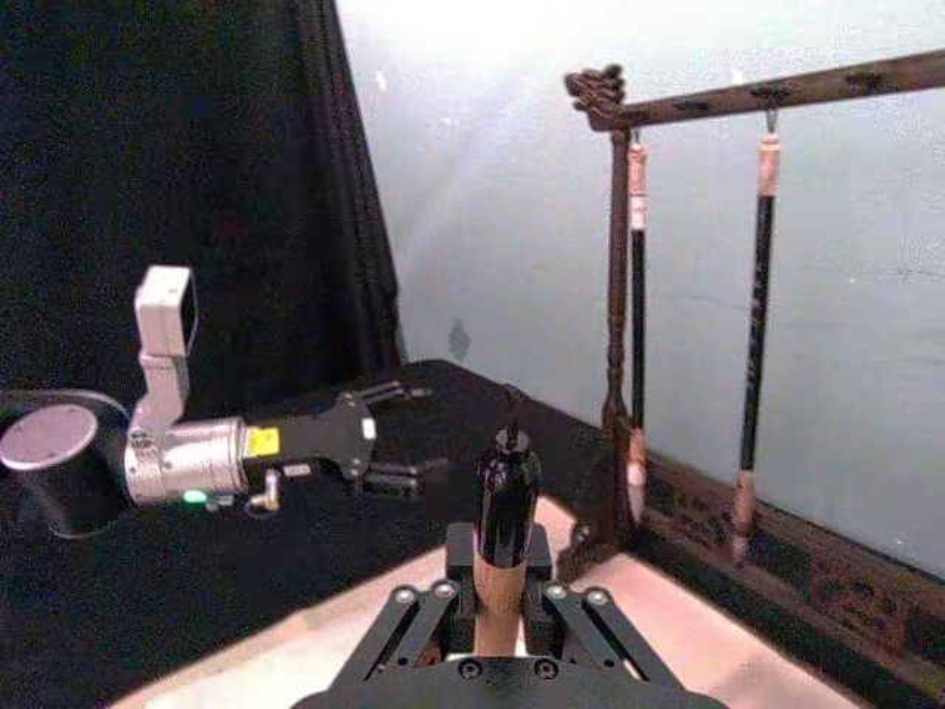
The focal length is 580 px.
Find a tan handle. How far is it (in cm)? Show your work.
Location: (499, 587)
Opposite edges: (479, 604), (520, 604)
Size in pixels = 520 - 479 = 41 px
Physical size ~ 1.2 cm
Distance = focal length * physical size / size in pixels = 580 * 1.2 / 41 = 17.0 cm
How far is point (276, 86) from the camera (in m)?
0.936
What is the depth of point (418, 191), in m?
0.908
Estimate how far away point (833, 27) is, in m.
0.386
